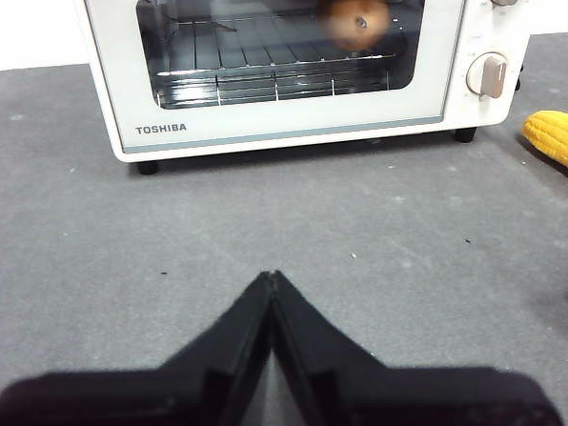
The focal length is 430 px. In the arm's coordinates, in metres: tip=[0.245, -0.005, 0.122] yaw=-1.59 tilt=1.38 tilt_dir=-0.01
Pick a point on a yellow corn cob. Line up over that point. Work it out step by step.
Yellow corn cob: pixel (545, 128)
Spot straight below the gripper: below the image
Gap right in the image ≈ 0.250 m
Gap up in the image ≈ 0.287 m
Image right, in the arm's axes = (cos(yaw), sin(yaw)) = (cos(-1.59), sin(-1.59)) = (-0.019, -1.000)
Image up, in the arm's axes = (-sin(yaw), cos(yaw)) = (1.000, -0.019)
Move = gap right × image right + gap up × image up = 0.250 × (-0.019, -1.000) + 0.287 × (1.000, -0.019) = (0.282, -0.255) m
Goal = tip + move = (0.245, -0.005) + (0.282, -0.255) = (0.527, -0.260) m
Distance to move = √(0.282² + (-0.255)²) = 0.380 m
Already lined up (within 0.02 m)? 0.380 ≥ 0.02, so no
